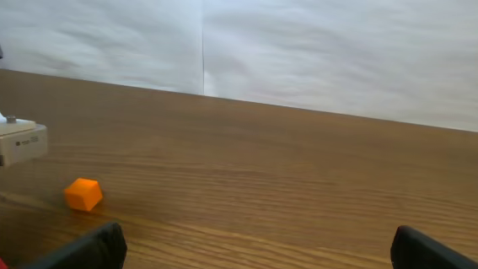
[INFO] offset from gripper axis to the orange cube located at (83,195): Left 206 millimetres, then down 119 millimetres.
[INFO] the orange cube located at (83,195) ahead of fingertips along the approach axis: 182 millimetres.
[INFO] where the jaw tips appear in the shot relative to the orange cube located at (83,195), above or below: Below.
